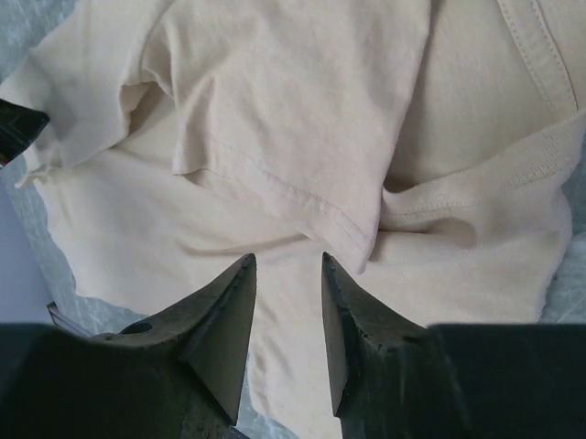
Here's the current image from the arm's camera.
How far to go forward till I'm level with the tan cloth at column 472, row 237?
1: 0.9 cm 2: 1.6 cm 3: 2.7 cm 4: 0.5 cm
3
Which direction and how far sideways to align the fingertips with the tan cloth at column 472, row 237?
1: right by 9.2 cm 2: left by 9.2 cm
1
